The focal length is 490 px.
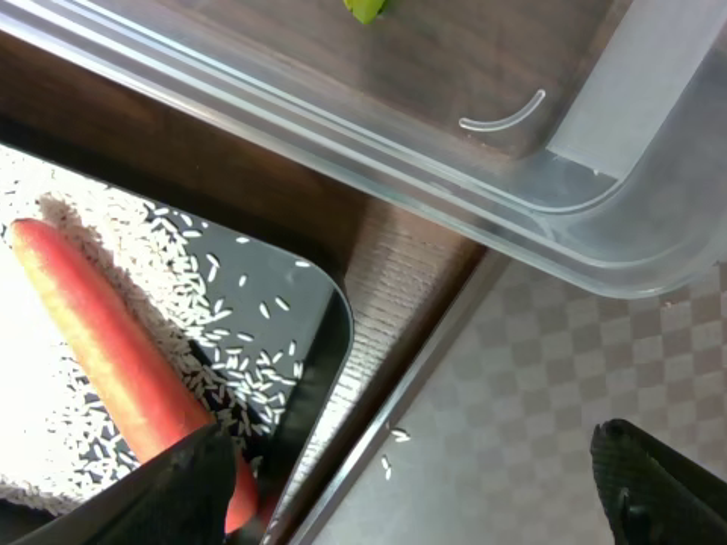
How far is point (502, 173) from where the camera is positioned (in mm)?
175

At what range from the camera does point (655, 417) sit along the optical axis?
205mm

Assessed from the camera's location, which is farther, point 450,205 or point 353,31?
point 353,31

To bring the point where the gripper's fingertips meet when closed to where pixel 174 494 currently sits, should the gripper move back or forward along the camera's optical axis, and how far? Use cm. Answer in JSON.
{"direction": "back", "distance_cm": 1.8}

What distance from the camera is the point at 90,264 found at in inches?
7.38

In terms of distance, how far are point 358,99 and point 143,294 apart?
0.110 metres

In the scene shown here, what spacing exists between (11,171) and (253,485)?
15.4cm

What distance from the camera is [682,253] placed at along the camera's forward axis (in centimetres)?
8.3

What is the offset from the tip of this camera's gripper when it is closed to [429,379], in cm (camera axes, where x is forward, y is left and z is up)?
(11.0, -1.9, -1.1)

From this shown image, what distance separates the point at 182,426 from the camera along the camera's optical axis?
0.195m

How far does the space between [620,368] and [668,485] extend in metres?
0.148

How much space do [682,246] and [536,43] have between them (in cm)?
10.6

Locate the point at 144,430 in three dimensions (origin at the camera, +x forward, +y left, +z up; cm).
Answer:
(19.1, 8.0, -5.9)

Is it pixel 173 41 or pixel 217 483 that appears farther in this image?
pixel 173 41

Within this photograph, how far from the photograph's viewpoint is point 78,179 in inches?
7.21

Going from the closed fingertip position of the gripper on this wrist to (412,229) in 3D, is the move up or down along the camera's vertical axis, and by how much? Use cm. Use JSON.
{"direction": "up", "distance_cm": 5.0}

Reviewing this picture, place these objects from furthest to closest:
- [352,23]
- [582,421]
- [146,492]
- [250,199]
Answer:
[582,421], [250,199], [352,23], [146,492]

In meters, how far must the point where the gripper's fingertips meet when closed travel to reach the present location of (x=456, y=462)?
0.138

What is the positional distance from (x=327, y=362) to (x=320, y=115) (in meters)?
0.095

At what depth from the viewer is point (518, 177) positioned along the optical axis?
17.5cm

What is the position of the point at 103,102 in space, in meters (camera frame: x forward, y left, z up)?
(0.176, 0.088, 0.058)

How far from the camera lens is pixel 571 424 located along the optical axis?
209 millimetres

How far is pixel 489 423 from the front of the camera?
21.0 centimetres

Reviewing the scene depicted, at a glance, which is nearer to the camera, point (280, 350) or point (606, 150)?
point (606, 150)

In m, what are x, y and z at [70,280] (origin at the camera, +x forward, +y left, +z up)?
(0.179, 0.100, -0.003)

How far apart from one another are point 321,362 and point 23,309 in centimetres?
11.5

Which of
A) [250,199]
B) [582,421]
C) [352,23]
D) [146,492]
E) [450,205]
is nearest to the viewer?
[146,492]
